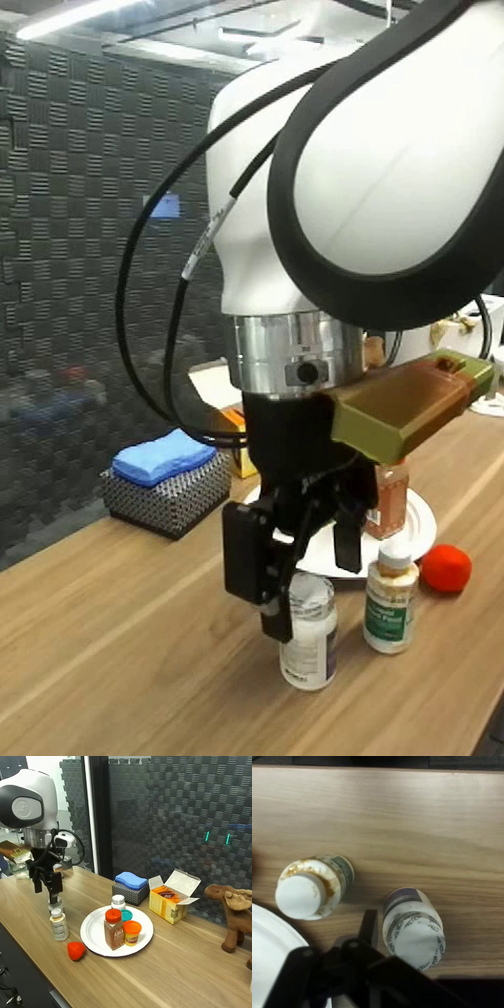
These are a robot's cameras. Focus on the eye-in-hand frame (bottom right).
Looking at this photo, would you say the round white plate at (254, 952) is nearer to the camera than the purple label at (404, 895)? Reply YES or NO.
NO

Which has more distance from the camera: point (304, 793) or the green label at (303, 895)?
Probably point (304, 793).

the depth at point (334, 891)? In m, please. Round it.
I'd estimate 0.17 m.

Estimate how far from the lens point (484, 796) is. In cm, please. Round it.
23 cm from the camera.

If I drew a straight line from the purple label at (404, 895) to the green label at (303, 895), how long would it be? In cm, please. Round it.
Straight line: 9 cm.

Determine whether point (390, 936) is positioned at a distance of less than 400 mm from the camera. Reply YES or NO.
YES

